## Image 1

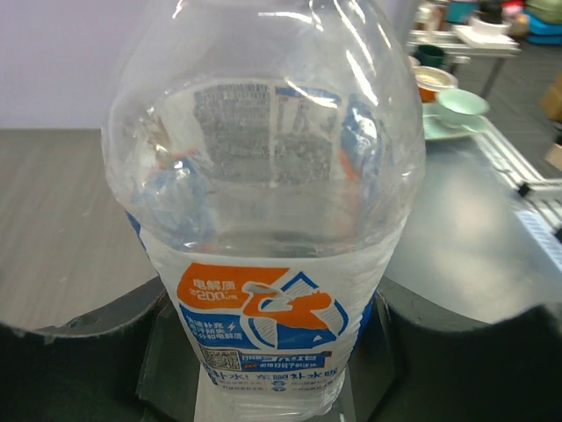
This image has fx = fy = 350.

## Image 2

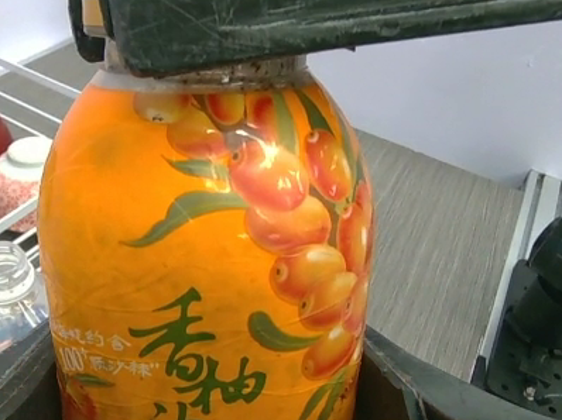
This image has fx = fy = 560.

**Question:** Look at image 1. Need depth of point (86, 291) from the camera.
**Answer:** roughly 0.461 metres

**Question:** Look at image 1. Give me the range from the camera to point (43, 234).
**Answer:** roughly 0.519 metres

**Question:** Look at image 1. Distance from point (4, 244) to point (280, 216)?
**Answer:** roughly 0.599 metres

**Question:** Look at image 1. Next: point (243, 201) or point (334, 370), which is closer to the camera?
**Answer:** point (243, 201)

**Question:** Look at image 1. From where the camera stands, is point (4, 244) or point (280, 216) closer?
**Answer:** point (280, 216)

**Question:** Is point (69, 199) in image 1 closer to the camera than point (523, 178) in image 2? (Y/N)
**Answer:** Y

